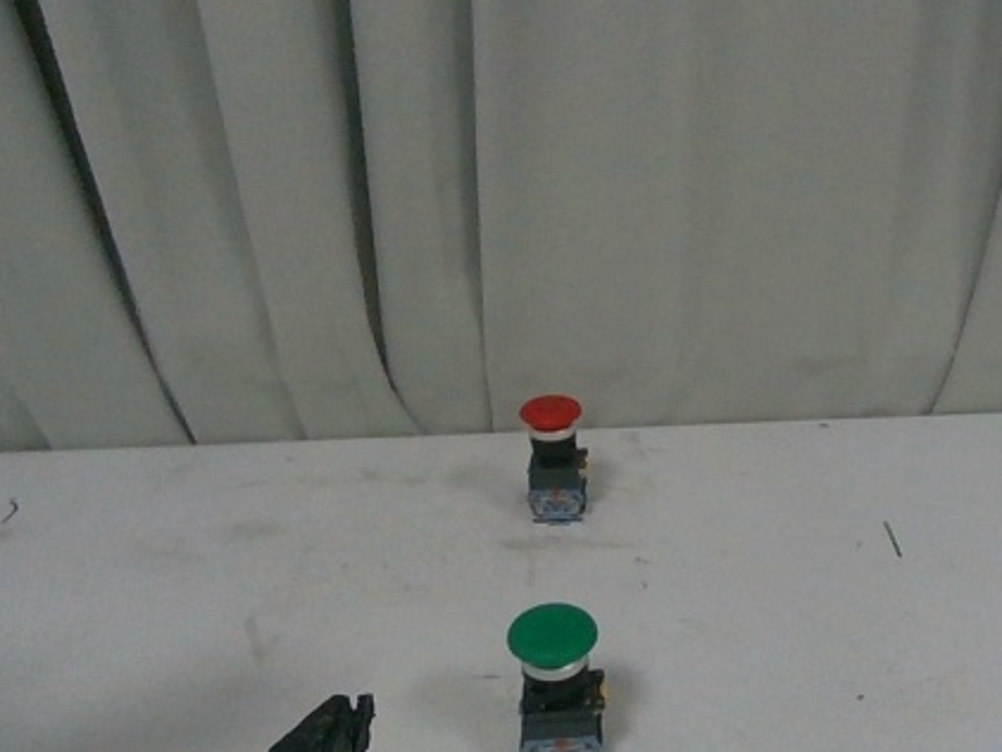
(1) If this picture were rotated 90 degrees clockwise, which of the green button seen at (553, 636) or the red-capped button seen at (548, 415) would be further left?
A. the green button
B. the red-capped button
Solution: A
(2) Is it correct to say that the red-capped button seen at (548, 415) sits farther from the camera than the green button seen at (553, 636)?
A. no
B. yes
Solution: B
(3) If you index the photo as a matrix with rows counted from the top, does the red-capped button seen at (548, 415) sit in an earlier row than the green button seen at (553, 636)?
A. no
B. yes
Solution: B
